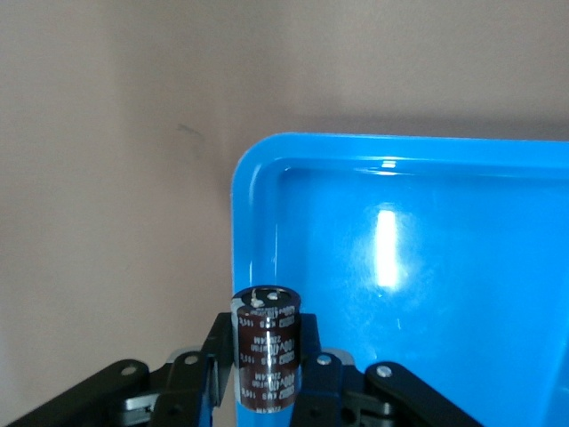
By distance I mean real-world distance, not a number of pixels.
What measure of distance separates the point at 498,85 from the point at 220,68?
175 millimetres

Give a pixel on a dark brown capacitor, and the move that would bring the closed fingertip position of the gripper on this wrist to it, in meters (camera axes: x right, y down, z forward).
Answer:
(266, 349), offset (0.002, -0.010, -0.028)

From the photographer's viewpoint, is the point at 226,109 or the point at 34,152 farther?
the point at 34,152

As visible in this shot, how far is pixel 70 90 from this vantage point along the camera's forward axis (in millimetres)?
237

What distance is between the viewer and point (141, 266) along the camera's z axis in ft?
0.883

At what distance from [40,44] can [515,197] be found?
13.12 inches

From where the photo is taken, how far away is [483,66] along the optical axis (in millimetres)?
209

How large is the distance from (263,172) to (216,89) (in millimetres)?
69

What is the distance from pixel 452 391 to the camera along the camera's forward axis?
0.874ft

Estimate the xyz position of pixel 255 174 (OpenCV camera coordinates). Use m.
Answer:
(-0.019, -0.025, 0.207)

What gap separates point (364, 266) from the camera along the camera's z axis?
0.248 meters

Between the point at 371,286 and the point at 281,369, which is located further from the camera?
the point at 371,286

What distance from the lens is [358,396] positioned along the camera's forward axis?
10.7 cm

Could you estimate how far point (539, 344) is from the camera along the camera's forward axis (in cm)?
25.2

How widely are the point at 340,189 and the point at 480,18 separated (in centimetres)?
13.0

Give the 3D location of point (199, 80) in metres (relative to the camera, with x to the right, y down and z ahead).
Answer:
(-0.058, -0.091, 0.228)

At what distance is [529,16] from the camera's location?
0.655 feet

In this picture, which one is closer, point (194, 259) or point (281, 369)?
point (281, 369)
